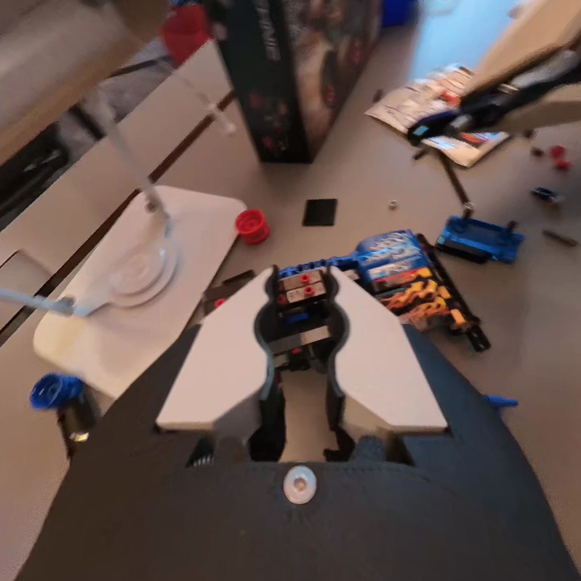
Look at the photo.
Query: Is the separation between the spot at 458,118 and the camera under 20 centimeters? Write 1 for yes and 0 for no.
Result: 1
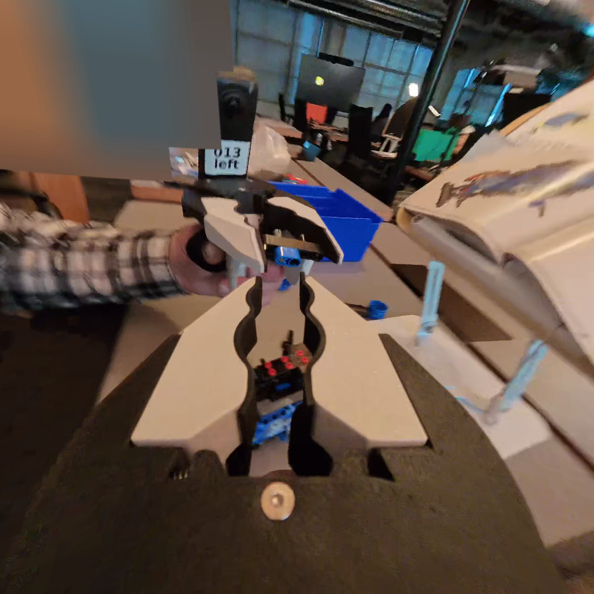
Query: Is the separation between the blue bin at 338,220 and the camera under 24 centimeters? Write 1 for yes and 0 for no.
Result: 0
